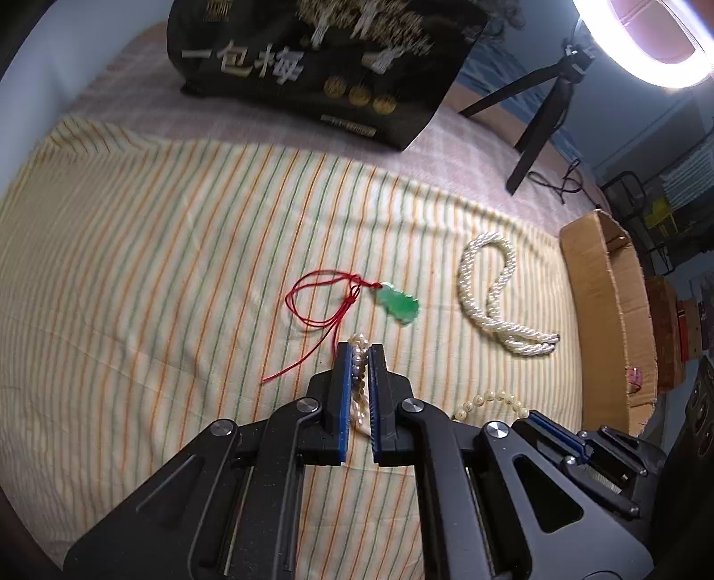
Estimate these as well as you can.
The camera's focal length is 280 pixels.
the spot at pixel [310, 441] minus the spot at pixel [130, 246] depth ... -2.3 in
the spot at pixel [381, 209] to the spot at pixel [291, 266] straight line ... 3.0 in
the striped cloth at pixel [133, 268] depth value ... 4.8 in
